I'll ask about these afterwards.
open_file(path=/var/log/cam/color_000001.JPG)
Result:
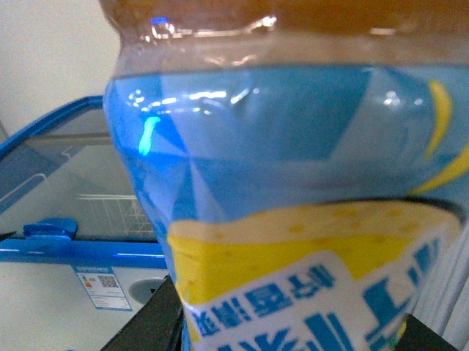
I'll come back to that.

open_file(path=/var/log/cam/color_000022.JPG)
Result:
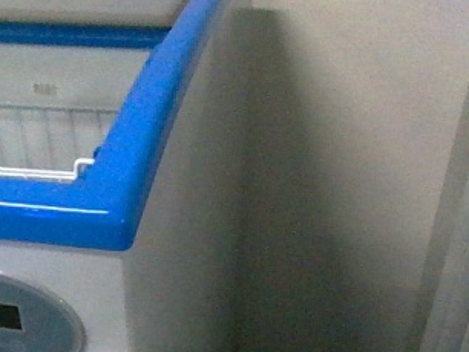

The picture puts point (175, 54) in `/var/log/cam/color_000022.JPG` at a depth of nineteen inches.
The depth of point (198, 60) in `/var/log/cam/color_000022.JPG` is nineteen inches.
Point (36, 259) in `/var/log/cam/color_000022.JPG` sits thirteen inches from the camera.
